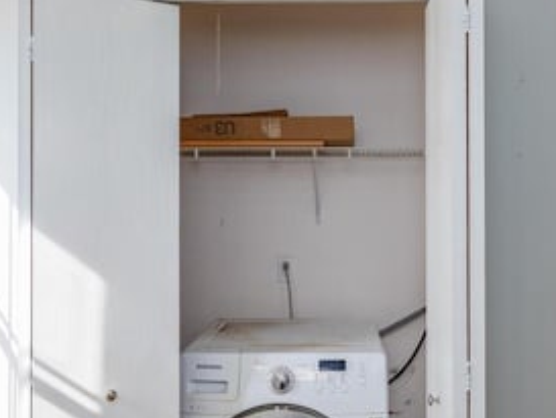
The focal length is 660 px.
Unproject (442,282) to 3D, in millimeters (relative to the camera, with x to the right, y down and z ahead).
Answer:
(417, 184, 1632)

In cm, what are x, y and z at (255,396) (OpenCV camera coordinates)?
(-6, 57, 203)

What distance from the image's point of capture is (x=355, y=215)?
281 cm

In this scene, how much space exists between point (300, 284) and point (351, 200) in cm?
42

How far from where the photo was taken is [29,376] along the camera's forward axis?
186cm

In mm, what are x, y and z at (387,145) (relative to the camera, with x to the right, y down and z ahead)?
(474, -269, 2788)

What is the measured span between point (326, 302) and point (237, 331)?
55 centimetres

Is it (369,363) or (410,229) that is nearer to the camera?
(369,363)

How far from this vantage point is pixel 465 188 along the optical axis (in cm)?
148

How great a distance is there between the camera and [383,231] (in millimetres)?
2798

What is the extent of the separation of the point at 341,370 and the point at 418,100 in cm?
129

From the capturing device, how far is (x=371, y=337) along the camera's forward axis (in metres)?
2.27

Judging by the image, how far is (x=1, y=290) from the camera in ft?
6.26

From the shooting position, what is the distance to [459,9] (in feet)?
4.87

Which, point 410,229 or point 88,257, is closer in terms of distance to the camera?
point 88,257

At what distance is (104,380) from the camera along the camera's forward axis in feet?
6.24

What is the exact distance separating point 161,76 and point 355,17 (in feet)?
3.66

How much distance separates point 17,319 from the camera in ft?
6.12

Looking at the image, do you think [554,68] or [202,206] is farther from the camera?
[202,206]

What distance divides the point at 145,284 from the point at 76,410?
38cm

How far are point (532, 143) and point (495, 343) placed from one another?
59cm
